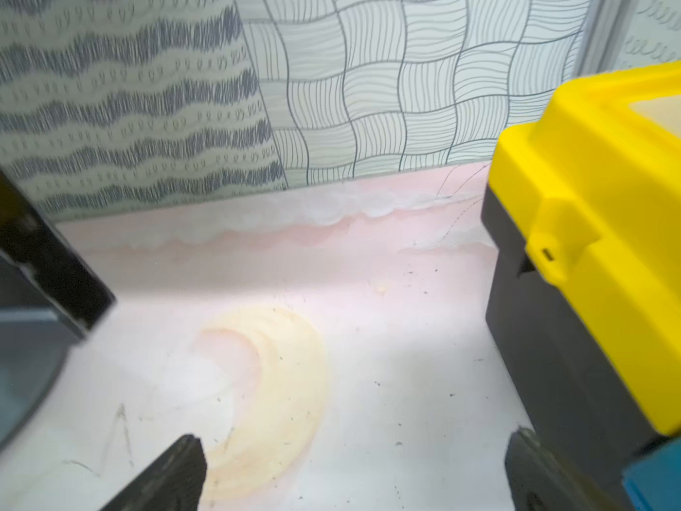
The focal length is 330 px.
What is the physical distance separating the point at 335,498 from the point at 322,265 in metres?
0.197

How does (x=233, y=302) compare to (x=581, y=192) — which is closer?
(x=581, y=192)

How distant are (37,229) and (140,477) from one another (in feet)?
0.224

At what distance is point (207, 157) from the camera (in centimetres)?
45.3

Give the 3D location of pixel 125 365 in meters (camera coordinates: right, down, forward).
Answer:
(-0.196, 0.094, 0.303)

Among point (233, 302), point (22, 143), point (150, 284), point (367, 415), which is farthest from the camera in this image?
point (22, 143)

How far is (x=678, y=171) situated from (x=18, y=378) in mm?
462

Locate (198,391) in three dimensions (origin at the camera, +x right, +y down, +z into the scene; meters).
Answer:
(-0.118, 0.106, 0.275)

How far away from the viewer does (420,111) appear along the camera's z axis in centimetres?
42.0

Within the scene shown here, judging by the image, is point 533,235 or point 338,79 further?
point 338,79

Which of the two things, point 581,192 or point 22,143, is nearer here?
point 581,192

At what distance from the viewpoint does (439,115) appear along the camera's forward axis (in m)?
0.423

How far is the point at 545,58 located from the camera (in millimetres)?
386

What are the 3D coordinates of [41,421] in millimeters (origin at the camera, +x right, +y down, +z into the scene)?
(-249, 129, 278)

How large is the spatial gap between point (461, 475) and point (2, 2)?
1.868 ft

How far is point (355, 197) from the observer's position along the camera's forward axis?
0.422 metres

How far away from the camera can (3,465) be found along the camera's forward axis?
0.846 feet

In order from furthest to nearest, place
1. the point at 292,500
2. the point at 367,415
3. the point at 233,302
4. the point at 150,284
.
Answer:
1. the point at 150,284
2. the point at 233,302
3. the point at 367,415
4. the point at 292,500

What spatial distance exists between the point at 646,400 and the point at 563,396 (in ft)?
0.237

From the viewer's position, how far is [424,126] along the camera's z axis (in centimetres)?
43.2

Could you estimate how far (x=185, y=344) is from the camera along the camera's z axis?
309 millimetres

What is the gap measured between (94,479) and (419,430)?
9.32 inches

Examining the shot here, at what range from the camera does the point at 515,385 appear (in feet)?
0.747
